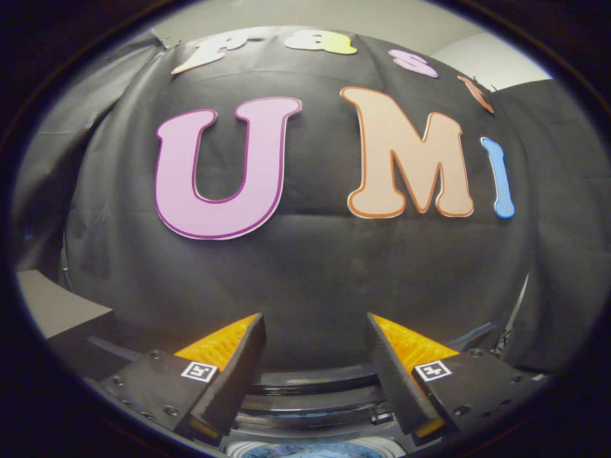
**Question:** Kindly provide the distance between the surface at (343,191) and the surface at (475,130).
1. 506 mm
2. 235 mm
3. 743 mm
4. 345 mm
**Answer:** 1

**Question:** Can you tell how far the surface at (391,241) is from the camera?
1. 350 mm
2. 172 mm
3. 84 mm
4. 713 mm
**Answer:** 1

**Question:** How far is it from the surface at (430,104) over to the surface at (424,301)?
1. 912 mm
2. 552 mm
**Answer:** 2

